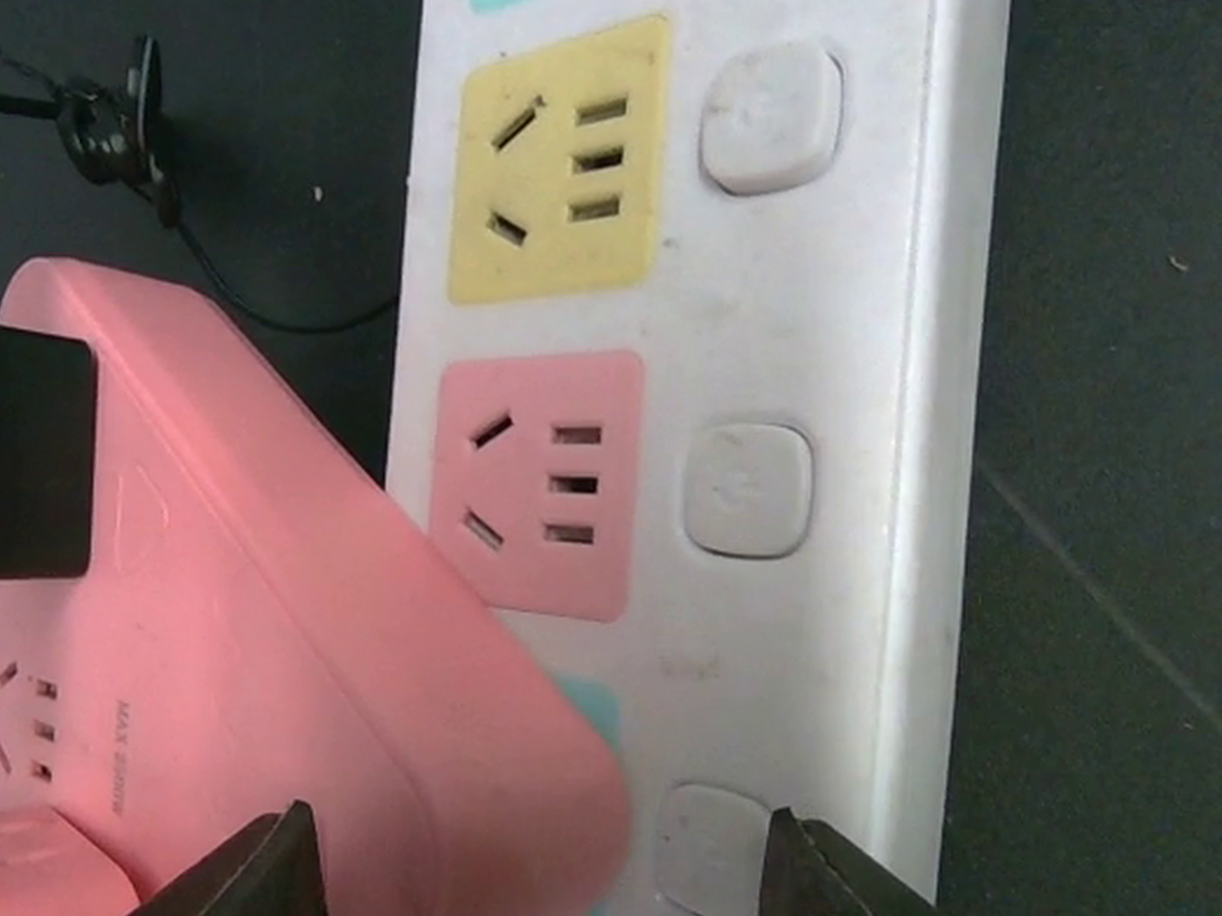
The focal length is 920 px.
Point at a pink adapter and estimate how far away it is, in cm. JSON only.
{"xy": [267, 646], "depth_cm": 10.5}
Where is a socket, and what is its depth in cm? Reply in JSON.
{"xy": [564, 120], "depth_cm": 12.2}
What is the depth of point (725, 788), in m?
0.11
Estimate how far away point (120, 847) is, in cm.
12.2
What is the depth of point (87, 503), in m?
0.12
